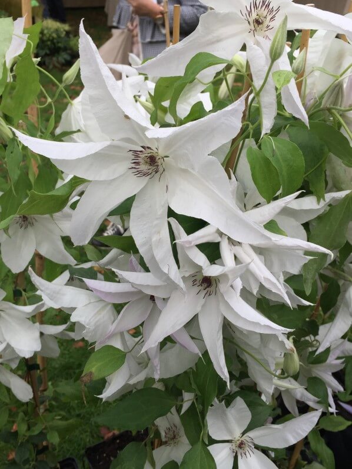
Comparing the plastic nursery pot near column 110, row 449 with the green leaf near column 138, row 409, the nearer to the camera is the green leaf.
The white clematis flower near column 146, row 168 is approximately 16cm in width.
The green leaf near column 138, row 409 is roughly 3cm across.
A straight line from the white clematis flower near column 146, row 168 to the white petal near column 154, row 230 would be 5cm long.
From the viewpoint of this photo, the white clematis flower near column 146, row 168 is 52cm away.
